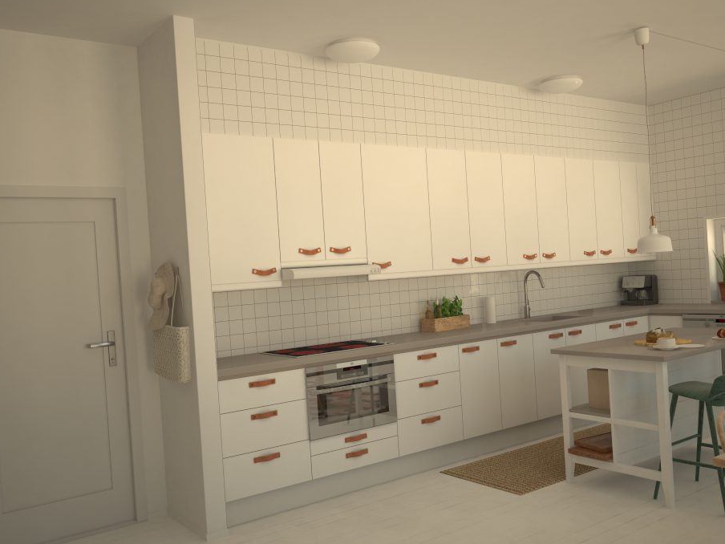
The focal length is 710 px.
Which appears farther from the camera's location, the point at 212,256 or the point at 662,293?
the point at 662,293

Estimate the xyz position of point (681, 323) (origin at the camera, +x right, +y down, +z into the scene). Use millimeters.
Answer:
(2837, 460, 6263)

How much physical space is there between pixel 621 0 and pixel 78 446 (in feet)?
13.4

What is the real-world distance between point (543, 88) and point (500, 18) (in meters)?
1.67

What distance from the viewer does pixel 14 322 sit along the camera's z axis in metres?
4.01

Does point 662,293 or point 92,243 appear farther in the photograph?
point 662,293

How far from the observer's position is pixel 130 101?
14.4 feet

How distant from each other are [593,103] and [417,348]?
3.16m

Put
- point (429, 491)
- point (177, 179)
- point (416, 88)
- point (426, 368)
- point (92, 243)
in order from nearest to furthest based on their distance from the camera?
point (177, 179)
point (92, 243)
point (429, 491)
point (426, 368)
point (416, 88)

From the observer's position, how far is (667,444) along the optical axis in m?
3.94

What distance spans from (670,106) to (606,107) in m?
0.72

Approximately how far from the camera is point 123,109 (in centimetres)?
437

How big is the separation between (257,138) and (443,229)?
1.64 m

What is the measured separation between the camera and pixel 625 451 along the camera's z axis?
4289 mm

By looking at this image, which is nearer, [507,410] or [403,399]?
[403,399]

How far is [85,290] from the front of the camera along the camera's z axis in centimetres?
423

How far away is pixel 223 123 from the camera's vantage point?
4.39 metres

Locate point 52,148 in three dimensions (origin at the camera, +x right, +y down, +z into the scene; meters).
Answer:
(-1.78, -0.71, 4.13)

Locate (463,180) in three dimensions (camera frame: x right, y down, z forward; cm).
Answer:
(79, -71, 553)

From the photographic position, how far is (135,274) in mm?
4373

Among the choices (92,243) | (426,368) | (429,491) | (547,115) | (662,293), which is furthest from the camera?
(662,293)

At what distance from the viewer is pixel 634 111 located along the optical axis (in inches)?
272

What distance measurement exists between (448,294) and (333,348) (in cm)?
148
